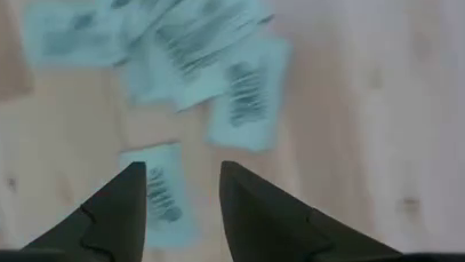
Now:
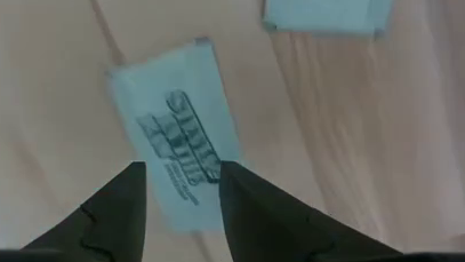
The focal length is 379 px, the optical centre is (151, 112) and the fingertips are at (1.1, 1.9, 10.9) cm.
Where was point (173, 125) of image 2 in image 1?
[153, 184]
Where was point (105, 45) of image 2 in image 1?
[120, 139]
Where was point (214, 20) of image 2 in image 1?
[179, 135]
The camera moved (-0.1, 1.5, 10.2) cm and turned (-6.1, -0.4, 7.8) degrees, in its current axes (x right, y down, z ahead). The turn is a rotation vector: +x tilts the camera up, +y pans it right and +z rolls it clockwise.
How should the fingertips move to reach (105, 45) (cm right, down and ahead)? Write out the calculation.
In image 1: (120, 139)
Lens distortion: small
Without the rotation = (120, 139) rotated by (6.1, 0.4, -7.8) degrees = (124, 102)
Shift in y = 102 - 45 = 57 px
Pixels from centre = 102 - 112 = -10 px
Depth = (focal length * move down - pixels from centre * move ahead) / shift = (379 * 1.5 - (-10) * 10.2) / 57 = (568.5 - (-102)) / 57 = 670.5 / 57 = 11.8 cm
Right of the camera = (x - centre x) * depth / focal length = (105 - 151) * 11.8 / 379 = -1.4 cm
Down from the camera = (y - centre y) * depth / focal length = (45 - 112) * 11.8 / 379 = -2.1 cm
Offset = (right, down, depth) - fingertips = (-1.4, -2.1, 11.8) - (1.1, 1.9, 10.9) = (-2.5, -4.0, 0.9) cm
Between the fingers? no
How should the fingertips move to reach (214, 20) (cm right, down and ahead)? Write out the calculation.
In image 1: (179, 135)
Lens distortion: small
Without the rotation = (179, 135) rotated by (6.1, 0.4, -7.8) degrees = (182, 91)
Shift in y = 91 - 20 = 71 px
Pixels from centre = 91 - 112 = -21 px
Depth = (focal length * move down - pixels from centre * move ahead) / shift = (379 * 1.5 - (-21) * 10.2) / 71 = (568.5 - (-214.2)) / 71 = 782.7 / 71 = 11.0 cm
Right of the camera = (x - centre x) * depth / focal length = (214 - 151) * 11.0 / 379 = 1.8 cm
Down from the camera = (y - centre y) * depth / focal length = (20 - 112) * 11.0 / 379 = -2.7 cm
Offset = (right, down, depth) - fingertips = (1.8, -2.7, 11.0) - (1.1, 1.9, 10.9) = (0.7, -4.6, 0.1) cm
Between the fingers? no
